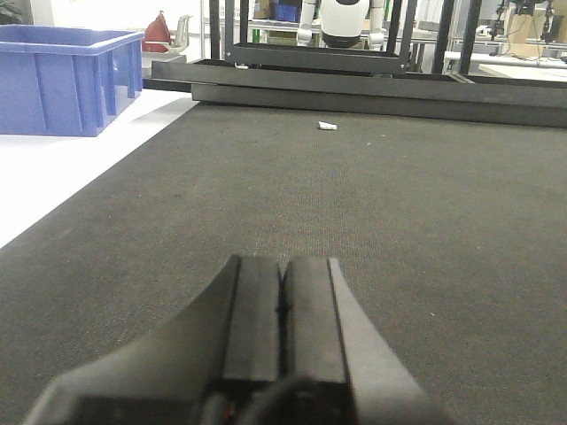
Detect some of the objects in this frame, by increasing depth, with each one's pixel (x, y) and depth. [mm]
1. blue plastic bin: [55, 81], 783 mm
2. small white object: [322, 125], 830 mm

